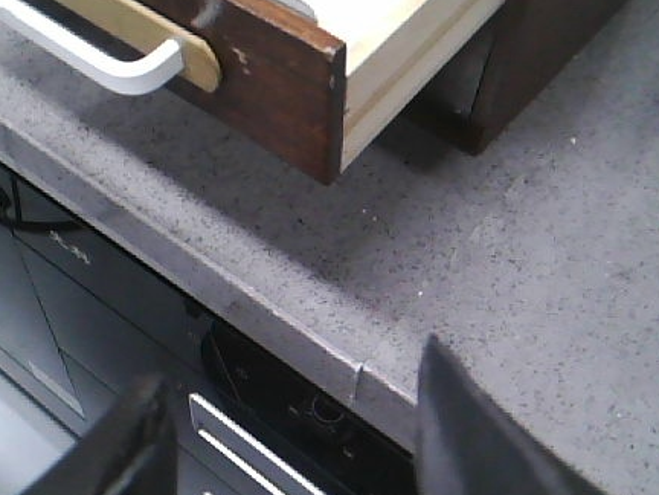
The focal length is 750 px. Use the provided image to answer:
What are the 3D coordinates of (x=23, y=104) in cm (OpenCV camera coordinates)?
(-20.2, -9.4, 48.5)

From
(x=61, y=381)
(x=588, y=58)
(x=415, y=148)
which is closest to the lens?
(x=415, y=148)

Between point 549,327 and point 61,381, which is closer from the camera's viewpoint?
point 549,327

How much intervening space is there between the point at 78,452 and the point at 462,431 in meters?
0.046

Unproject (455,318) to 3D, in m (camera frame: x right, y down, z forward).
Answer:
(0.068, 0.038, 0.416)

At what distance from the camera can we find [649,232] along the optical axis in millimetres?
464

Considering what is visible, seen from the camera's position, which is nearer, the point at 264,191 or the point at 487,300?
the point at 487,300

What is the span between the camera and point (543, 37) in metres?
0.458

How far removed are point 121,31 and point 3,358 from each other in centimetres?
98.7

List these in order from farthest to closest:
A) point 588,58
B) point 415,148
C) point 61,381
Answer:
point 61,381 → point 588,58 → point 415,148

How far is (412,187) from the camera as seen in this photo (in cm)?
47.0

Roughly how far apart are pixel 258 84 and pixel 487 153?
8.71 inches

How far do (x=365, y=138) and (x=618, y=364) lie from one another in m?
0.186

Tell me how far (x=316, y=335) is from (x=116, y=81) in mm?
171

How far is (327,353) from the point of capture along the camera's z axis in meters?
0.404

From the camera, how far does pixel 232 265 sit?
42.5 centimetres

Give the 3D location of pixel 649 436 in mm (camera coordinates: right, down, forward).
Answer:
(156, 92, 384)

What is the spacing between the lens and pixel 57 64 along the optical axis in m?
0.509

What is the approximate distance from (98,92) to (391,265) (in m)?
0.232

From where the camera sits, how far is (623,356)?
1.346ft

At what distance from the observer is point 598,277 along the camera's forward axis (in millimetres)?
440

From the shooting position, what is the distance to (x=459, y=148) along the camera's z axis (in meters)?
0.492

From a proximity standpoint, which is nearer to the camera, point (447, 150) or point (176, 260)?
point (176, 260)
